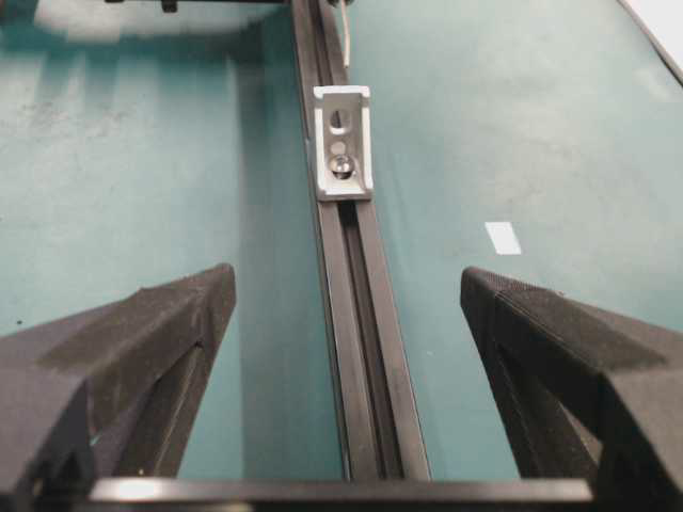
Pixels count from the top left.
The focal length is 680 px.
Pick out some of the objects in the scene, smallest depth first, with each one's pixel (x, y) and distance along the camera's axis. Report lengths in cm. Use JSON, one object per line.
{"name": "metal aluminum rail", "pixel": [381, 432], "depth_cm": 17.2}
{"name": "silver metal bracket", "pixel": [342, 113], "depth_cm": 23.1}
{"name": "silver screw", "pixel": [343, 166], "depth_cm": 23.4}
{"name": "white paper piece", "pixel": [505, 241], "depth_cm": 27.1}

